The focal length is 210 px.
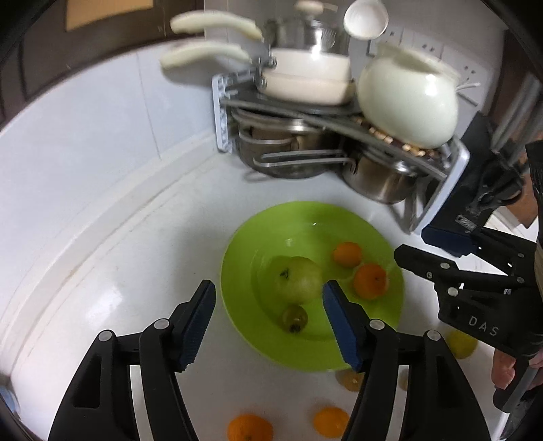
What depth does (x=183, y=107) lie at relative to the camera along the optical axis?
0.29m

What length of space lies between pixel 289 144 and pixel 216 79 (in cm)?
17.2

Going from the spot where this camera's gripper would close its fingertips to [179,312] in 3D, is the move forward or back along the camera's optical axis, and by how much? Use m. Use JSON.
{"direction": "back", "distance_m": 0.048}

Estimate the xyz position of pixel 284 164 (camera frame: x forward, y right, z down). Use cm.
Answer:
(27.1, 2.0, -8.9)

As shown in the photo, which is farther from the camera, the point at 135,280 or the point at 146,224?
the point at 146,224

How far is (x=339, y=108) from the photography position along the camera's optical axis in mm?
263

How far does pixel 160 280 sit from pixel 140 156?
7.88 inches

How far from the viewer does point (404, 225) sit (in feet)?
1.00

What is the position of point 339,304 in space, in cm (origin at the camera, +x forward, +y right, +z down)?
(8.9, 3.3, 3.5)

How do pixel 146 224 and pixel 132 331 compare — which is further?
pixel 146 224

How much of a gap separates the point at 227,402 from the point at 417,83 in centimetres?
39.1

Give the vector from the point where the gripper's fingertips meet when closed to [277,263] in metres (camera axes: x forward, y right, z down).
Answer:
(0.119, 0.010, 0.005)

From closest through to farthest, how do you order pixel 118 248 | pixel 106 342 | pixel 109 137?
pixel 106 342, pixel 109 137, pixel 118 248

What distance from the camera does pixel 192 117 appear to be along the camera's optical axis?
323 millimetres

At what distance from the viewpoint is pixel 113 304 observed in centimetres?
20.0

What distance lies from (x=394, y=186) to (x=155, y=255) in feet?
1.25

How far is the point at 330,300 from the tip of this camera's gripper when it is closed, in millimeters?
44

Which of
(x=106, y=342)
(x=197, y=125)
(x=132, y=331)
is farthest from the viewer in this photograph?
(x=197, y=125)

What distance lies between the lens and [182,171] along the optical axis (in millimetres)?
352

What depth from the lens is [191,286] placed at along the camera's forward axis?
230 mm

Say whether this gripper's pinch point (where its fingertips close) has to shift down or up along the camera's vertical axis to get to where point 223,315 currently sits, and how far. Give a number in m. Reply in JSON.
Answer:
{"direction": "down", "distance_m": 0.058}

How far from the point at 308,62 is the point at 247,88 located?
13.8cm

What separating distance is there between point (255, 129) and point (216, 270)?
0.710 feet

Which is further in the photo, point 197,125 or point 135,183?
point 197,125

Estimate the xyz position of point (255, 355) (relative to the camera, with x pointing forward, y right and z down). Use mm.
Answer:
(183, -14, 127)

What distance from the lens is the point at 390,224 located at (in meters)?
0.30

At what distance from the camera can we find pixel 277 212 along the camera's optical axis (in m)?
0.28
